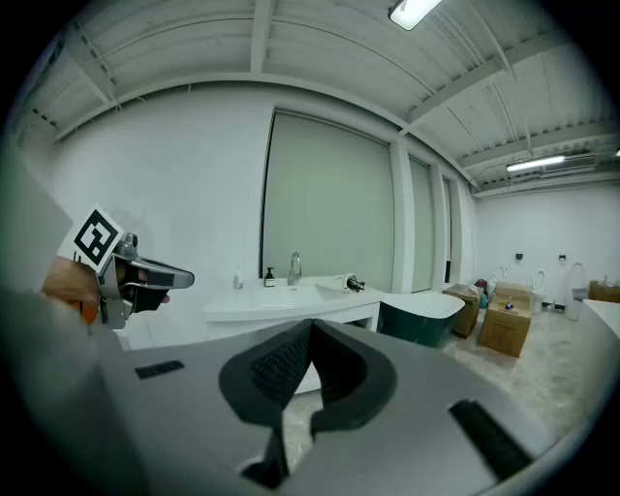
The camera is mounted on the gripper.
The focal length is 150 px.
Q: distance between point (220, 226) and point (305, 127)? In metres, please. 1.39
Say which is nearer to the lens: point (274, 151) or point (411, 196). point (274, 151)
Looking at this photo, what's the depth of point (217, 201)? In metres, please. 1.01
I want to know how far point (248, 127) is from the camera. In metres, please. 1.06
